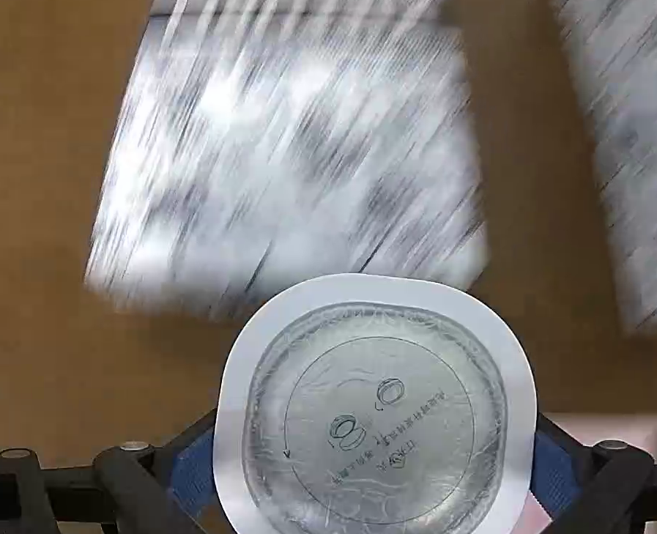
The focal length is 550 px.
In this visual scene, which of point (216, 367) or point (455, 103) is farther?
point (455, 103)

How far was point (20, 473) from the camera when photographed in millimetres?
80

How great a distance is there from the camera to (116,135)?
27.2cm

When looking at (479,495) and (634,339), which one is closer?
(479,495)

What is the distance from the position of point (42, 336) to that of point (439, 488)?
0.207 metres

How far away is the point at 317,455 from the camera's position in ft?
0.398

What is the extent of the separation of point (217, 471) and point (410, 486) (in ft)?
0.146

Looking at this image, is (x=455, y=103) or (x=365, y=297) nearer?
(x=365, y=297)

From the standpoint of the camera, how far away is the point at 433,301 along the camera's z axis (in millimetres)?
126

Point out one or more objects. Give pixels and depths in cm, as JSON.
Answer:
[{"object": "foil-lidded cup", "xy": [376, 425], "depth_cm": 12.2}]

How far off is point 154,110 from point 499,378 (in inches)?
9.09

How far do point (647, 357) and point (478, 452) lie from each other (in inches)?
7.18

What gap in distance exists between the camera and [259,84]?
25.8cm

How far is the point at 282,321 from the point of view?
0.418ft

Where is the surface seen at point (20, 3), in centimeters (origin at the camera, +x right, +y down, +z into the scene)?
(-22.8, -19.2, 31.9)

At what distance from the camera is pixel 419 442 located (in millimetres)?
120

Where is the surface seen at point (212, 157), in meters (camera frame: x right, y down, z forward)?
(-0.053, -0.049, 0.241)

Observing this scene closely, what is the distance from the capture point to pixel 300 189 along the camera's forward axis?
234 mm
